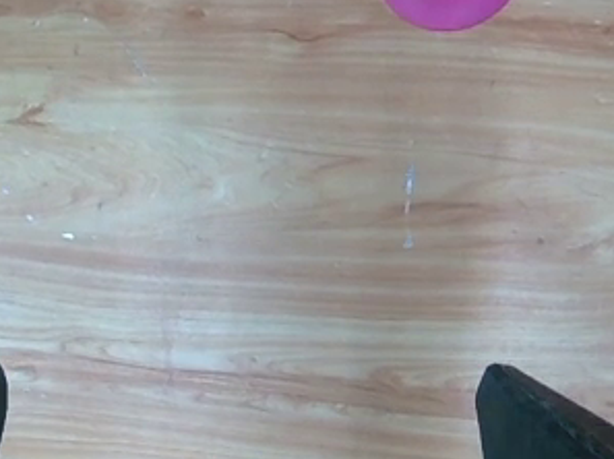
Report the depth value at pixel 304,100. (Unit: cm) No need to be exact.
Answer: About 42 cm
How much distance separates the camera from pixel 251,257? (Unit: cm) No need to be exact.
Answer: About 43 cm
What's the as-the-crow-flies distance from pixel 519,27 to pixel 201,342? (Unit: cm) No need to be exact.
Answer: About 23 cm
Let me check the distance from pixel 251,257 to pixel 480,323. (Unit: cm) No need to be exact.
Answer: About 12 cm
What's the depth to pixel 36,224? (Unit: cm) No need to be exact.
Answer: About 45 cm
